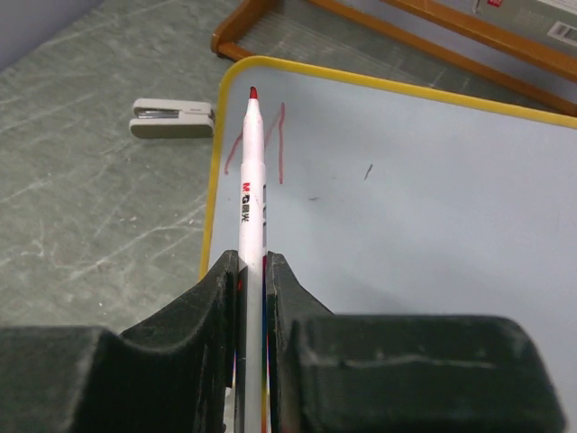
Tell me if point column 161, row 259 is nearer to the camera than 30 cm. No
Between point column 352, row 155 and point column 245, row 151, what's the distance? About 11 cm
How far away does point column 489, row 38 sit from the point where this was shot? About 39 cm
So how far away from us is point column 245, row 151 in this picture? About 15 cm
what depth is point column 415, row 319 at About 4 cm
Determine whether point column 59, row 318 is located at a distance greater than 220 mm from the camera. Yes
